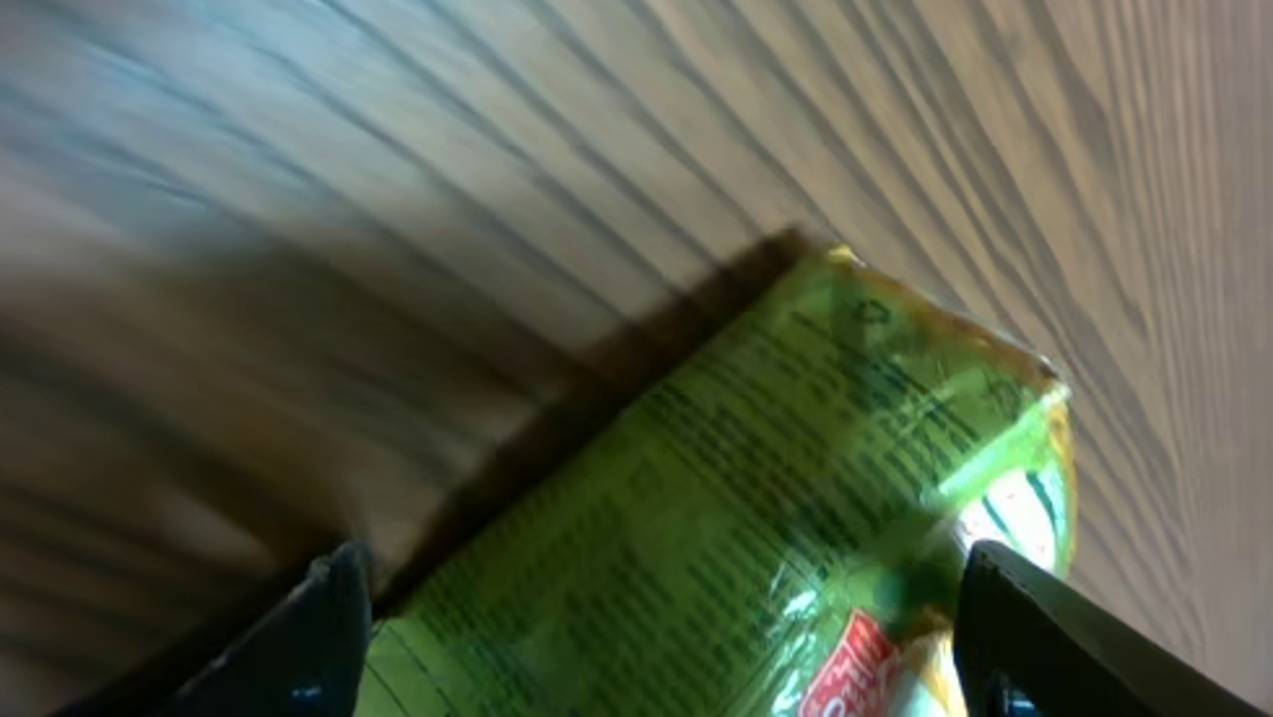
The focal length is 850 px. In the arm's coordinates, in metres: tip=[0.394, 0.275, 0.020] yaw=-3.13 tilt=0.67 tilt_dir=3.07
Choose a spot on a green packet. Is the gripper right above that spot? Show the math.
Green packet: at (694, 601)
Going straight down, the gripper lands at: (653, 586)
Gap right in the image ≈ 0.002 m
Gap up in the image ≈ 0.001 m
Image right, in the arm's axes = (cos(yaw), sin(yaw)) = (cos(-3.13), sin(-3.13)) = (-1.000, -0.012)
Image up, in the arm's axes = (-sin(yaw), cos(yaw)) = (0.012, -1.000)
Move = gap right × image right + gap up × image up = 0.002 × (-1.000, -0.012) + 0.001 × (0.012, -1.000) = (-0.002, -0.001) m
New position = tip + move = (0.394, 0.275) + (-0.002, -0.001) = (0.392, 0.274) m
Distance to move = √((-0.002)² + (-0.001)²) = 0.002 m
Lined up (within 0.02 m)? 0.002 < 0.02, so yes
